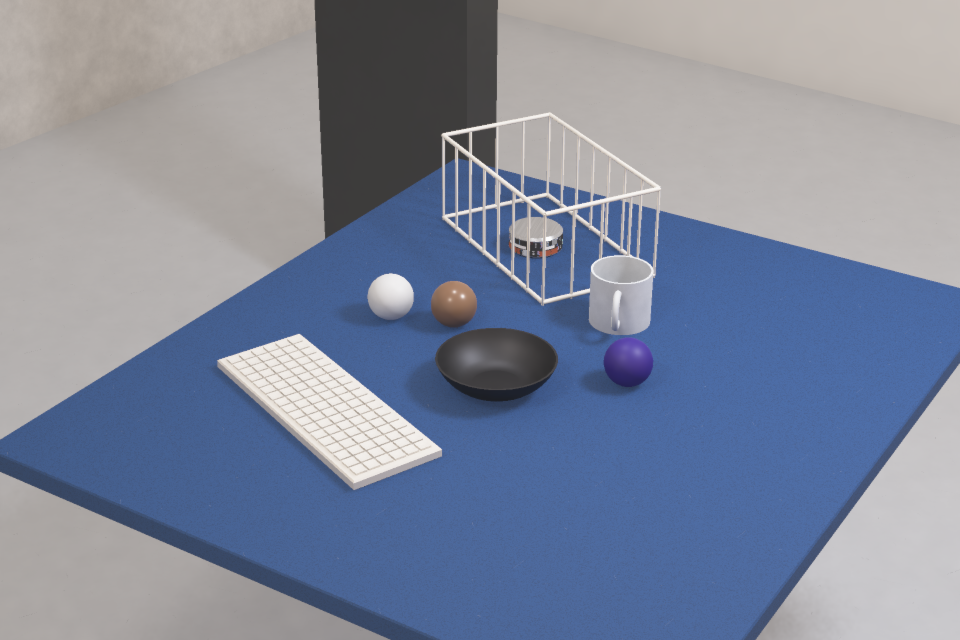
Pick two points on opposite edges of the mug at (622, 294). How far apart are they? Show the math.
Actual size ≈ 8.6 cm
Edge pixels: (590, 293), (651, 296)
Apparent size = √((651 − 590)² + (296 − 293)²) = 61 px
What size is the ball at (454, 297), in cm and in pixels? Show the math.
Actual size ≈ 6.5 cm
Edge pixels: (454, 281), (454, 327)
Apparent size = 327 − 281 = 46 px
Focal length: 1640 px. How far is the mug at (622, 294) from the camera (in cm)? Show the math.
Distance from the camera = focal length × actual size ÷ apparent size = 1640 × 8.6 ÷ 61 = 231.2 cm
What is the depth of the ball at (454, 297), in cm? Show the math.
Distance from the camera = focal length × actual size ÷ apparent size = 1640 × 6.5 ÷ 46 = 231.7 cm
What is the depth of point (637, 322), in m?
2.341
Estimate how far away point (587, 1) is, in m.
5.639
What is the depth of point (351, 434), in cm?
208.3
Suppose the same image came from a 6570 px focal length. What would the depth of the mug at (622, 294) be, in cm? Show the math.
Distance from the camera = focal length × actual size ÷ apparent size = 6570 × 8.6 ÷ 61 = 926.3 cm
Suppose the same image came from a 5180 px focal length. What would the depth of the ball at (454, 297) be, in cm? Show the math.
Distance from the camera = focal length × actual size ÷ apparent size = 5180 × 6.5 ÷ 46 = 732.0 cm
